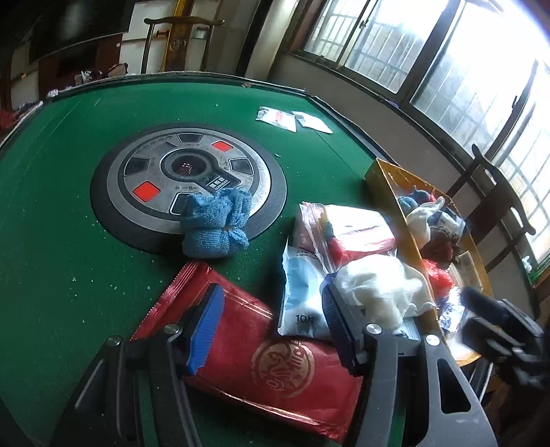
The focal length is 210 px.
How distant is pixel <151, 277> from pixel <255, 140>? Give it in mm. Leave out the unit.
242

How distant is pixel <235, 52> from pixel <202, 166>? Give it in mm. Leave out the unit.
2117

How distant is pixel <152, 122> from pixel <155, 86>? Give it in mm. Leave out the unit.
232

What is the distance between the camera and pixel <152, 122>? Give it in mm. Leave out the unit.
251

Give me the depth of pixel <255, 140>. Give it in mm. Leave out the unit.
293

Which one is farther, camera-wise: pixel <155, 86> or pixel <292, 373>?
pixel <155, 86>

